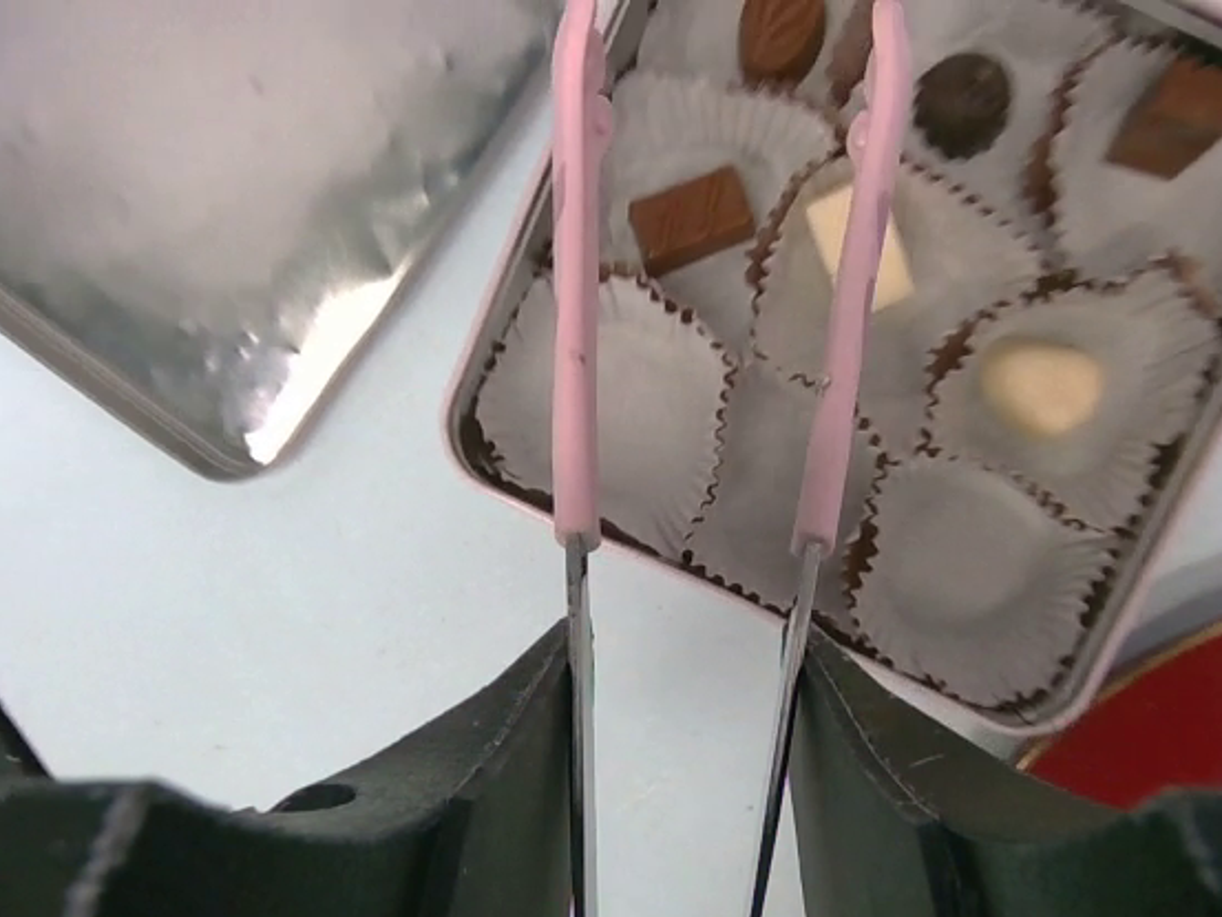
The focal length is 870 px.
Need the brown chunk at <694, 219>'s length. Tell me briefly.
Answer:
Around 3.2 cm long.
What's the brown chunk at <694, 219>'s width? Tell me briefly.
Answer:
The brown chunk at <694, 219>: about 2.0 cm.
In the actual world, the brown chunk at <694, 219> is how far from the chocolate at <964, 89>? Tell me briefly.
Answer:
roughly 8.4 cm
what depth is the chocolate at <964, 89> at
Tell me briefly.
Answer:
Around 24.3 cm.
